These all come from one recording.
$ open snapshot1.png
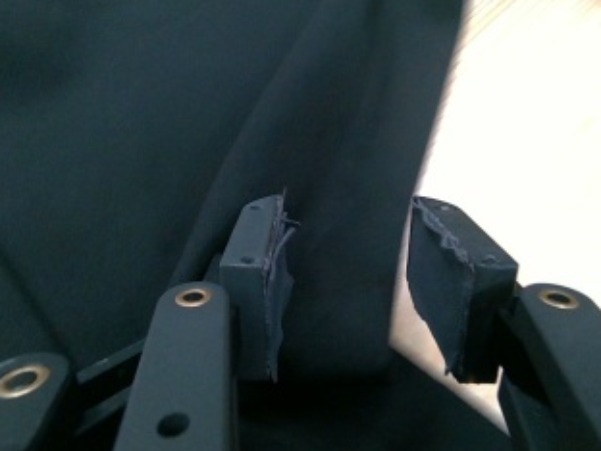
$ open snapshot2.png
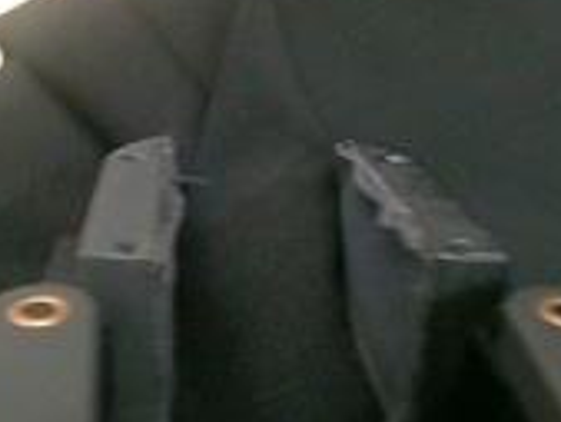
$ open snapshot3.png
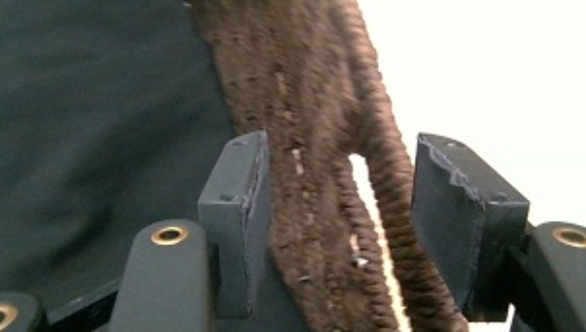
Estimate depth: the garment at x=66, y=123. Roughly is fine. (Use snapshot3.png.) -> Looks like 17 centimetres.
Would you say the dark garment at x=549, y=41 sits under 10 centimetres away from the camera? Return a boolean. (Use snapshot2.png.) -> False
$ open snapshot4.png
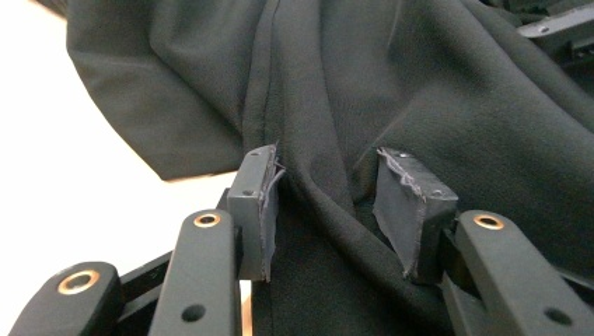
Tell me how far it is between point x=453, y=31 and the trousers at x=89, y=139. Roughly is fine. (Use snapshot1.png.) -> About 15 centimetres, straight-line.
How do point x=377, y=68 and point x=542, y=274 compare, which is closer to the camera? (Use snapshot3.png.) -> Going with point x=542, y=274.
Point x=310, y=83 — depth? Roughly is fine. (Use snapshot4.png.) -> That's 13 centimetres.
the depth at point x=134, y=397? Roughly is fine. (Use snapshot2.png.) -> Close to 8 centimetres.
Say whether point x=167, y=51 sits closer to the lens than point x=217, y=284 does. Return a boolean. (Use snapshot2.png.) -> False
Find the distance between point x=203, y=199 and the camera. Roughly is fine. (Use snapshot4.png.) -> It's 13 centimetres away.
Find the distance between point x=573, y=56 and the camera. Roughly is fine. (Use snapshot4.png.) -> It's roughly 15 centimetres from the lens.
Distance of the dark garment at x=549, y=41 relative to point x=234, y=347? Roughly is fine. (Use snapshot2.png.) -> Approximately 9 centimetres.
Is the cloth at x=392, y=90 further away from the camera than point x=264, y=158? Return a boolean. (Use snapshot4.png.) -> True
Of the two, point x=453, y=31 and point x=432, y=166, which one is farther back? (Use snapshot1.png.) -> Point x=453, y=31 is the more distant one.
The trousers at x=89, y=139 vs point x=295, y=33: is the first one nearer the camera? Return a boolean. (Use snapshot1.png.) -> True
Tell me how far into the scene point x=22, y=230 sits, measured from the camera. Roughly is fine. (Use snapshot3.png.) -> It's 16 centimetres away.
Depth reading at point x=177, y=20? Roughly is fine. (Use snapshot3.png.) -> Estimated at 20 centimetres.
